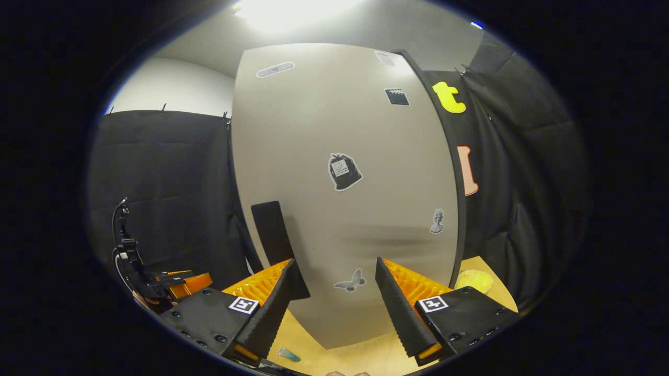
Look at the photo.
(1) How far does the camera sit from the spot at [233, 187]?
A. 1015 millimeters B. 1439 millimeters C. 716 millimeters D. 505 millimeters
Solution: A
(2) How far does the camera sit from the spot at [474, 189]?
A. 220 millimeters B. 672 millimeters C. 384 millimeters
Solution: B
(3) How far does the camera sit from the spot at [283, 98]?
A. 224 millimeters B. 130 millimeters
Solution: A
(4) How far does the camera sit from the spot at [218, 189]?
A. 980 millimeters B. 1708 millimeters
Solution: A
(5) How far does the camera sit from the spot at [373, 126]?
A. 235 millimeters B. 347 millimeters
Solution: A
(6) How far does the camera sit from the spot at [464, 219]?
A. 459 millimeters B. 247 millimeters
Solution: B
